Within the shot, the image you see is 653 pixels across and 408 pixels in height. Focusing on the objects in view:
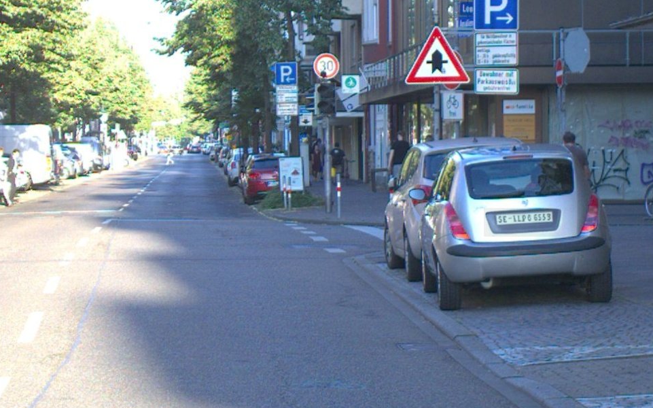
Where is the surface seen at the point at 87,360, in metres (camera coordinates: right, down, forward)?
(-1.77, 1.15, 17.20)

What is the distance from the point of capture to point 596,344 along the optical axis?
734 inches

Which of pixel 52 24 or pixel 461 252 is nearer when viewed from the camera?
pixel 461 252

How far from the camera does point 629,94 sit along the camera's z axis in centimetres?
5236

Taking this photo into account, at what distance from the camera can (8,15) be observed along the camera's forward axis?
219ft

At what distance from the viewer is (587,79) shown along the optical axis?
51376mm

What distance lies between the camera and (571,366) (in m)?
17.1

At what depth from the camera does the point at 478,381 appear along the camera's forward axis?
16212mm

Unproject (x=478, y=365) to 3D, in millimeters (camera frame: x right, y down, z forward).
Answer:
(1135, 1204, 17602)

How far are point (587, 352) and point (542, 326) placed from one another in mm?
2252

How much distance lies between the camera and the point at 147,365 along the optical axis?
16925mm

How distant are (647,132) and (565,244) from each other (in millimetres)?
30962

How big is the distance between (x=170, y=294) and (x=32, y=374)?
861 centimetres

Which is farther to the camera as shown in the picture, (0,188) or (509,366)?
(0,188)

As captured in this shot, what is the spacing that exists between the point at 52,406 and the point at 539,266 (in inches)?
333

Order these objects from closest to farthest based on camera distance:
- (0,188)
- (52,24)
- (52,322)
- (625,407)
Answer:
1. (625,407)
2. (52,322)
3. (0,188)
4. (52,24)

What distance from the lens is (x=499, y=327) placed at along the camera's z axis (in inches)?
803

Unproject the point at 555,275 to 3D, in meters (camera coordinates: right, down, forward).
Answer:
(2.13, 0.65, 21.85)

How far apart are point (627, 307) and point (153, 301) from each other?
15.7 feet

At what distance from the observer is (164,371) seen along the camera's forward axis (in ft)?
53.9

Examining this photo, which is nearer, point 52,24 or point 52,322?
point 52,322

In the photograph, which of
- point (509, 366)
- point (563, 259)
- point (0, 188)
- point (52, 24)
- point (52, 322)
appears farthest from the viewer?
point (52, 24)

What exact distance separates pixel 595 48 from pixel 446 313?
25.5m
